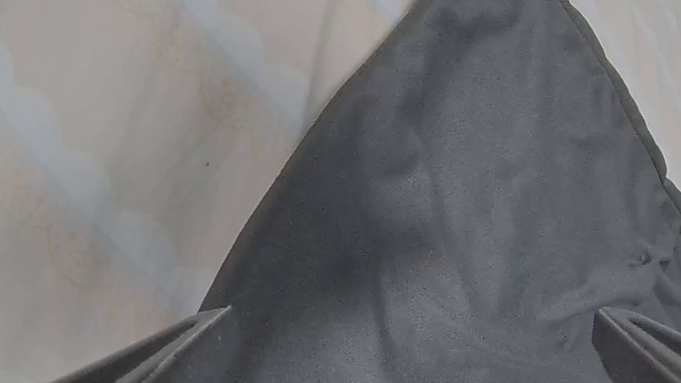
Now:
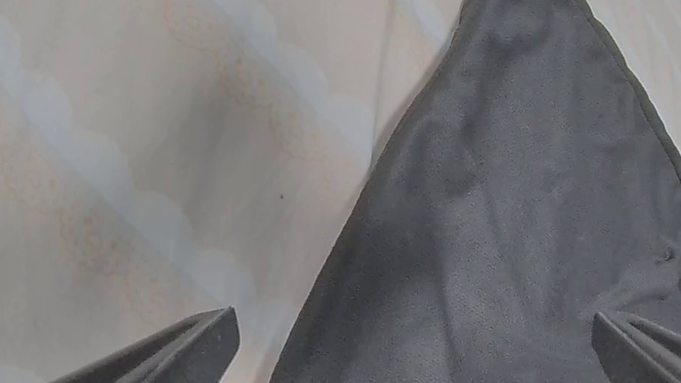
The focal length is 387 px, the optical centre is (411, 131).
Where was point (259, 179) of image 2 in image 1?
[185, 144]
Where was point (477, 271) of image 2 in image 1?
[419, 259]
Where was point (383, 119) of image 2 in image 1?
[322, 92]
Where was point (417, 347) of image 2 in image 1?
[346, 333]
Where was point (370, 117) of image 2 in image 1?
[307, 89]
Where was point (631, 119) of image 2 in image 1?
[608, 112]
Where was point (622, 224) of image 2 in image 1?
[592, 222]
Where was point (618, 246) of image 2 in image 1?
[586, 244]
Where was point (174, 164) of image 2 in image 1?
[102, 124]
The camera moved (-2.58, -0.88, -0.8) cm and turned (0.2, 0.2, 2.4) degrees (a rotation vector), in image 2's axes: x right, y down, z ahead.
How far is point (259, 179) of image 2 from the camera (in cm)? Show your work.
Match in image 1: (185, 144)
Lens distortion: too large to triangulate
Depth by eye ≈ 13.4 cm
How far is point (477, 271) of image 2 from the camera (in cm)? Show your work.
Match in image 1: (419, 259)
Lens distortion: small
With the camera's turn undone = (419, 259) rotated by (-0.2, -0.2, -2.4) degrees = (423, 260)
Shift in x = 423 - 477 = -54 px
Pixels from centre = 423 - 411 = 12 px
Depth = (focal length × move right - pixels from centre × move ahead) / shift = (387 × (-2.58) - 12 × (-0.8)) / (-54) = (-998.46 - (-9.6)) / (-54) = -988.86 / (-54) = 18.3 cm
